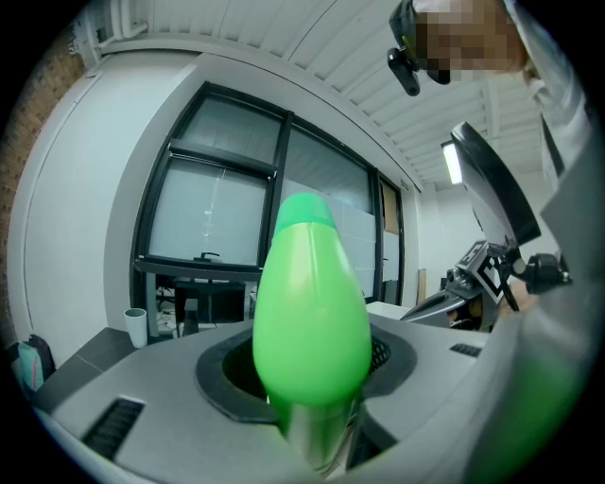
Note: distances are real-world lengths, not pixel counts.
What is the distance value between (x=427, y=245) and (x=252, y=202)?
332.0 cm

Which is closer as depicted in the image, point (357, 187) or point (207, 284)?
point (207, 284)

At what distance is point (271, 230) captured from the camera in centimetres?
106.8

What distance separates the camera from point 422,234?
2328 mm

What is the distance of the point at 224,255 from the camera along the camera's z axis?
37.13 inches

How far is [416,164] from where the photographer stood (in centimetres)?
205.0

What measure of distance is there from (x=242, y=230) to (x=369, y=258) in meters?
1.639

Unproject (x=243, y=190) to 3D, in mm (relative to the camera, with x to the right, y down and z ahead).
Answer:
(-473, -386, 1035)

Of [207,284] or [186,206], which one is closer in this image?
[186,206]

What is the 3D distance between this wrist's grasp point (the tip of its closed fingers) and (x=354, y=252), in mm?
1693

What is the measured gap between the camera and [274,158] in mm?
1221

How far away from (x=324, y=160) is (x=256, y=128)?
33.19 inches

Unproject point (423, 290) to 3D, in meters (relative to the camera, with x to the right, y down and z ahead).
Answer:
(2.319, 0.996, 2.210)

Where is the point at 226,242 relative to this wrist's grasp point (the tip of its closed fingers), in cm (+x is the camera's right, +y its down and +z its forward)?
(-56.6, -3.3, 84.5)

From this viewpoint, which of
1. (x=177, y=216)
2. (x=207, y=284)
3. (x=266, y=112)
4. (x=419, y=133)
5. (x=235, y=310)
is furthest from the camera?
(x=419, y=133)

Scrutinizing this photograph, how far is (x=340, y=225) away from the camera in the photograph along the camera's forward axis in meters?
1.590

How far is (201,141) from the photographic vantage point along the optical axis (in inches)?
34.48

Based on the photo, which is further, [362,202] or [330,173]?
[362,202]

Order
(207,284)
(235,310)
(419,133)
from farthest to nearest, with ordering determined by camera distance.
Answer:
(419,133) → (235,310) → (207,284)

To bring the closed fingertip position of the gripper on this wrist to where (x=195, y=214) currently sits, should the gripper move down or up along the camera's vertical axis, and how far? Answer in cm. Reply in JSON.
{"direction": "up", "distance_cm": 23.2}

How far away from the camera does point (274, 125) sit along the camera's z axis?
126.1 centimetres

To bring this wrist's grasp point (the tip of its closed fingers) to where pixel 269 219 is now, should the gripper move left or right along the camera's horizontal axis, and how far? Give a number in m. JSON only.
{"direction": "left", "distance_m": 0.270}

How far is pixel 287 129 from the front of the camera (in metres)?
1.203

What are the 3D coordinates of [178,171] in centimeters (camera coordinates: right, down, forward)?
(-90.5, -49.2, 77.1)

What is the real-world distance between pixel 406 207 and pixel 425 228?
701mm

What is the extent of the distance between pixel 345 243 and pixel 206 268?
54.41 inches

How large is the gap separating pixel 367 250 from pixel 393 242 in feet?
2.696
